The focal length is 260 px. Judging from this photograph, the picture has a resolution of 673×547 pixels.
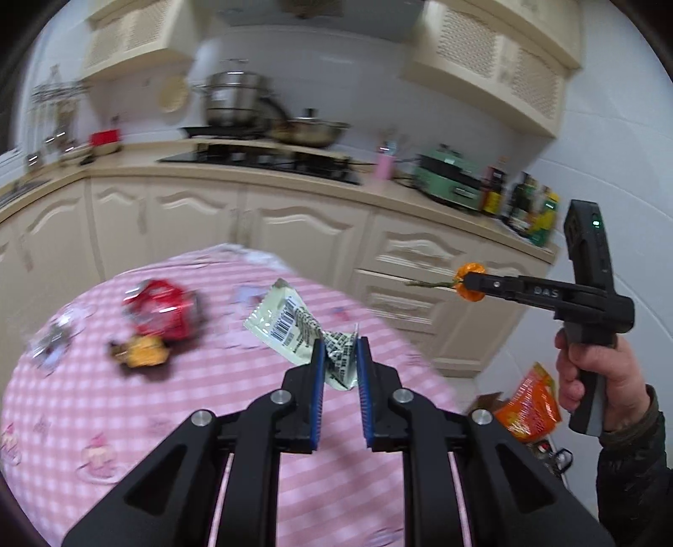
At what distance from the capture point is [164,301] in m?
0.26

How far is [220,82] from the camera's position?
2.254 ft

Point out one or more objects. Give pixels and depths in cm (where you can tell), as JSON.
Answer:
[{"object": "clear plastic wrapper", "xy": [53, 337]}, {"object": "crushed red can", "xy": [162, 309]}, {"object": "pink checked table", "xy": [126, 421]}, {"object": "pale green wrapper", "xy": [290, 326], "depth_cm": 13.4}, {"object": "dark wrapper", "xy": [143, 356], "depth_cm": 19.2}]

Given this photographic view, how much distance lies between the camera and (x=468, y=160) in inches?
44.86

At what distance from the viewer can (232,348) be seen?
0.27 metres

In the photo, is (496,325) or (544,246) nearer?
(544,246)

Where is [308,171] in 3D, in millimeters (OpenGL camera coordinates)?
(-102, 372, -815)

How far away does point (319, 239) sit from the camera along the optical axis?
2.660 ft

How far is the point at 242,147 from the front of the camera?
2.543 feet

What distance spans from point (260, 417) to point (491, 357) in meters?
1.38

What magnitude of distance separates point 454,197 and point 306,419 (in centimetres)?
94.6

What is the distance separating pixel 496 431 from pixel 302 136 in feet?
3.05

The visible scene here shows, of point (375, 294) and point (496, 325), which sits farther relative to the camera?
point (496, 325)

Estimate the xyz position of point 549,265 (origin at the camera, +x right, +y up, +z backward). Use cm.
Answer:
(89.1, 6.7, -83.1)

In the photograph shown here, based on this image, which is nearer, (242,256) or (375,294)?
(242,256)

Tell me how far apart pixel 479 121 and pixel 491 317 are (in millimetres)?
993

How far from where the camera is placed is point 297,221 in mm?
777

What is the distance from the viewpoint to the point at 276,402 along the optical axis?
0.241ft
